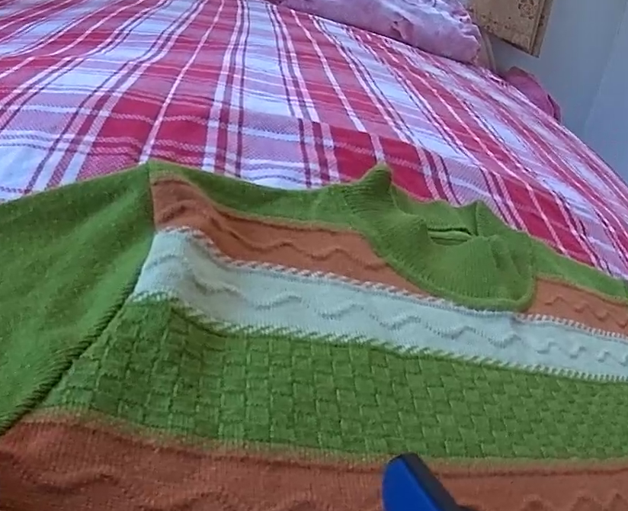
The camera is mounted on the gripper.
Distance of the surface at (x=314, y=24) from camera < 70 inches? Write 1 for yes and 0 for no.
1
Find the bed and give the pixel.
(x=46, y=92)
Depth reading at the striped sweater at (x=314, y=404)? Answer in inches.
~5.9 inches
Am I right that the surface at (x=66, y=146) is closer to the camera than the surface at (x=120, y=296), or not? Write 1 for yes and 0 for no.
0
